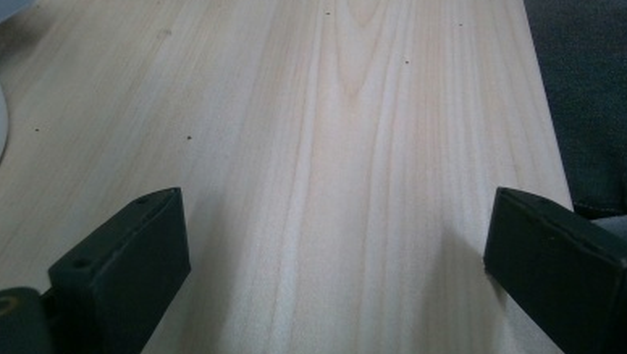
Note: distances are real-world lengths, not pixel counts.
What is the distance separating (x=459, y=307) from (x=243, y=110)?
3.68 inches

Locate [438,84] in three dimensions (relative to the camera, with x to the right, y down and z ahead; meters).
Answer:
(0.048, -0.035, 0.135)

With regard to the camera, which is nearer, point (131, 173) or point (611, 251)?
point (611, 251)

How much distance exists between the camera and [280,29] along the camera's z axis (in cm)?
14.7

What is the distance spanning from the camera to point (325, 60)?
0.457 feet

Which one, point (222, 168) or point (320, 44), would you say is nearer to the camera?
point (222, 168)

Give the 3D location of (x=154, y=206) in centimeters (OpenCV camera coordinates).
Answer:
(-3.5, 0.6, 7.5)

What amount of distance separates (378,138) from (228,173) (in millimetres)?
52

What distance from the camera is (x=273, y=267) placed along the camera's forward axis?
100mm

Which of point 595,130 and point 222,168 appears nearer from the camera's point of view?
point 222,168

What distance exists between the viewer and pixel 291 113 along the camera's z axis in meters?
0.13

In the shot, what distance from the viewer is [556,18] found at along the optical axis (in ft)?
0.83

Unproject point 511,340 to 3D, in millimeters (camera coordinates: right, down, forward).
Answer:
(52, 43, 93)

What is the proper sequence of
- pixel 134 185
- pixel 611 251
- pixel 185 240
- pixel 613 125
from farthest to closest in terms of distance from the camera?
pixel 613 125 → pixel 134 185 → pixel 185 240 → pixel 611 251

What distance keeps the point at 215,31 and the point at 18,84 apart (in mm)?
77

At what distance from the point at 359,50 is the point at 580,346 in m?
0.12

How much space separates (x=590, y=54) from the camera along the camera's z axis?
24.6 cm

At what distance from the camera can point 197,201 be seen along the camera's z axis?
0.356 ft

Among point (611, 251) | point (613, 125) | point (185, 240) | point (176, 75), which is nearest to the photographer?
point (611, 251)

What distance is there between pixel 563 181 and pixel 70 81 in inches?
7.03

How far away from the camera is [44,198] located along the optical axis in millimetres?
107

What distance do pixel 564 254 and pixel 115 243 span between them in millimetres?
82

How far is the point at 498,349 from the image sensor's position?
0.09 m
